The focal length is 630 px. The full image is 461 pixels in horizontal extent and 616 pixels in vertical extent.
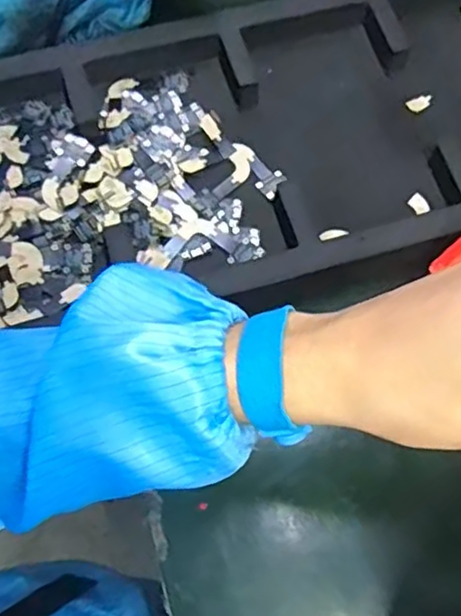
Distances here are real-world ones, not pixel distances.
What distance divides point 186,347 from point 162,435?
3.7 cm

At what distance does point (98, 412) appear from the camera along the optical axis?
25.7 centimetres

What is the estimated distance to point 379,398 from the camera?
0.234 meters

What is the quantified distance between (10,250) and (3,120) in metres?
0.109

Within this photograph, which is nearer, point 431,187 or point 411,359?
point 411,359

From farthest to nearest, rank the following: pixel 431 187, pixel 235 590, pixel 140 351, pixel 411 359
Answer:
pixel 431 187 → pixel 235 590 → pixel 140 351 → pixel 411 359

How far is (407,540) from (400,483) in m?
0.034

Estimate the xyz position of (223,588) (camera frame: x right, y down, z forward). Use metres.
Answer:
(-0.004, 0.164, 0.352)

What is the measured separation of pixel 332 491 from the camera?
1.230 ft

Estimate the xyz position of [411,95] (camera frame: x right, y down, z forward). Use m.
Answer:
(0.135, -0.155, 0.477)

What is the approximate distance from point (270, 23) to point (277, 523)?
36.2 centimetres

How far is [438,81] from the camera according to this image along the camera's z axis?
0.478m

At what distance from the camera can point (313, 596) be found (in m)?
0.351

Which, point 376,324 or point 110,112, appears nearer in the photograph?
point 376,324

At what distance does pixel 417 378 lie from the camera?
0.744ft

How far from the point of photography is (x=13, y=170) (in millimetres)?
453

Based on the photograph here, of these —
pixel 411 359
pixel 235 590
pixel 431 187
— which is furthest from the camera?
pixel 431 187

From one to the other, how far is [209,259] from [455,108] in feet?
0.709

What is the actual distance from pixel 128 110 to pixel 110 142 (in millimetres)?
33

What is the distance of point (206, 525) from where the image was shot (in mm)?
368

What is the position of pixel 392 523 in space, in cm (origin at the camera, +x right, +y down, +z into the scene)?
(9.8, 13.0, 36.3)

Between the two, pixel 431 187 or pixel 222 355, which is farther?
pixel 431 187

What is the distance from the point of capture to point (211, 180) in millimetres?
449
